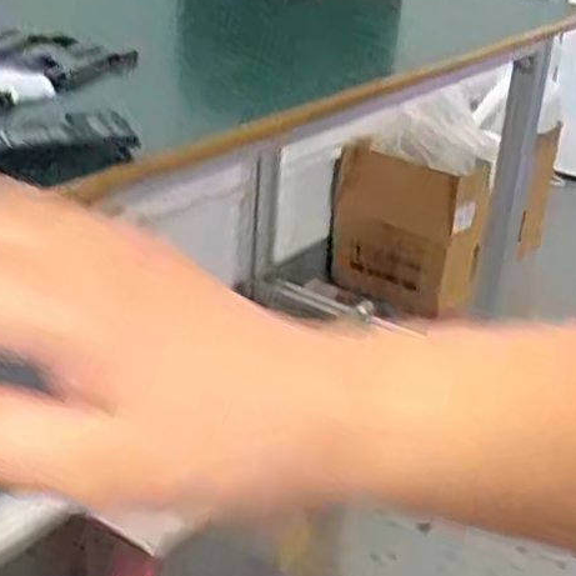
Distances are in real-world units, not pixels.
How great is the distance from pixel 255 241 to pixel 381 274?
1.494 feet

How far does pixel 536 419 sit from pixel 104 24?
1283 mm

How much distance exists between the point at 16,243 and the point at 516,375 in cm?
13.7

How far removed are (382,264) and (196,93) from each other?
0.649 metres

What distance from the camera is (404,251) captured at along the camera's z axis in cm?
201.4

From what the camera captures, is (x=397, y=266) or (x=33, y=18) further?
(x=397, y=266)

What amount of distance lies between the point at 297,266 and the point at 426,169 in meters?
0.362

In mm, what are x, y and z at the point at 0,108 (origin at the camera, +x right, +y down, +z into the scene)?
(-226, -142, 757)

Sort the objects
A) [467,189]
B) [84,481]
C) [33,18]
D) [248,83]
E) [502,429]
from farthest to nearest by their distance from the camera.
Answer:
[467,189] > [248,83] > [33,18] > [502,429] > [84,481]

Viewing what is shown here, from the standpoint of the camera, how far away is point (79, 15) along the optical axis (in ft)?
4.516

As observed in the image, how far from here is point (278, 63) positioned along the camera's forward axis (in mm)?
1530

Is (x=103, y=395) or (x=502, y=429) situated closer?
(x=103, y=395)

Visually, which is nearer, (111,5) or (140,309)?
(140,309)

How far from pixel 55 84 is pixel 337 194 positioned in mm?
1242

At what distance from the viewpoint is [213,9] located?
145.0 centimetres

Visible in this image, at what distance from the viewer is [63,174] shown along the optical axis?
658 mm

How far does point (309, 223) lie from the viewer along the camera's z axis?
2.053 meters

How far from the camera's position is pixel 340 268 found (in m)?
2.072

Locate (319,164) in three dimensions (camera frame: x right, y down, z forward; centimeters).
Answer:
(6.5, -25.7, 197.0)

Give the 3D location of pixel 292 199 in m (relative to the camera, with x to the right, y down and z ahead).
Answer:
(0.011, -0.187, 2.001)

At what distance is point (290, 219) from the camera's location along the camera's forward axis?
6.727ft

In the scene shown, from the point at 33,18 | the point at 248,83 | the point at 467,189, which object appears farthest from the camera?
the point at 467,189

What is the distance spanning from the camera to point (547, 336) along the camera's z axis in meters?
0.280
